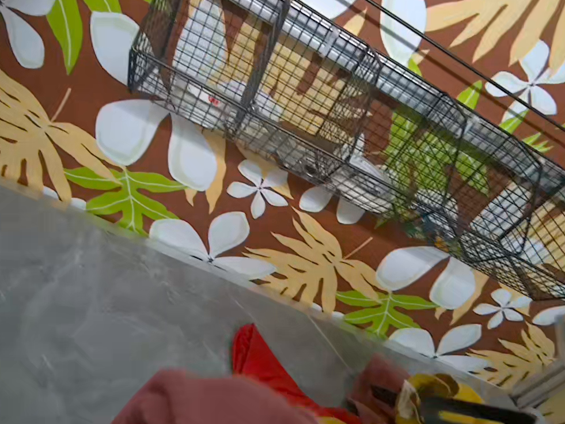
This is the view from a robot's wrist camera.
What depth would a depth sensor at the camera report for the spot at pixel (348,247)? Answer in centimeters. Format: JSON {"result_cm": 67.1}
Depth reading at the spot at pixel (234,61)? Answer in centimeters. Format: JSON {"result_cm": 49.2}
What's the distance from my viewpoint to the spot at pixel (230,417)? Answer in centimeters. Format: JSON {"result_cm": 8.6}
